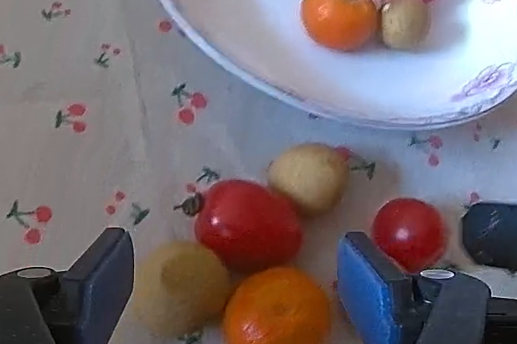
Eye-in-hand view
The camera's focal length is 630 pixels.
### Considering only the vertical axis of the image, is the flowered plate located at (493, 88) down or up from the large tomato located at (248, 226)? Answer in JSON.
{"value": "up"}

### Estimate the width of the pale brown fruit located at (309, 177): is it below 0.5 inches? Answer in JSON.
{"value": false}

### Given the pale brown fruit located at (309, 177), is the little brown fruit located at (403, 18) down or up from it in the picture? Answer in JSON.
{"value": "up"}

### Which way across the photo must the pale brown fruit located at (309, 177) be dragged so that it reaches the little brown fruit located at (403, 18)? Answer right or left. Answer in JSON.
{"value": "right"}

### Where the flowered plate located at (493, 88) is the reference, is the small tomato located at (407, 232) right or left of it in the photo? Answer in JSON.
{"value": "left"}

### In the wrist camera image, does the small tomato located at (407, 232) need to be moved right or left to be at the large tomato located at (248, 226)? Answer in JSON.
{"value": "left"}

